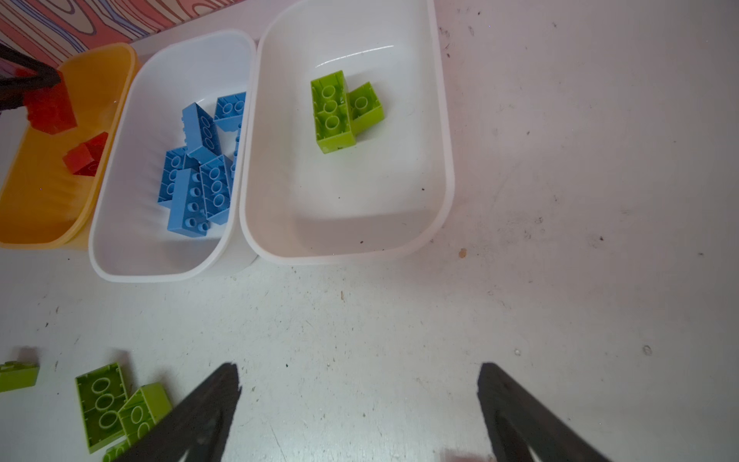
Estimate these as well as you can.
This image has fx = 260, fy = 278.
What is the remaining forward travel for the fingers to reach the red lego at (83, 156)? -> 9.0 inches
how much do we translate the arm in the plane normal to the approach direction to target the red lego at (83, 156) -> Left 11.6 inches / up 1.0 inches
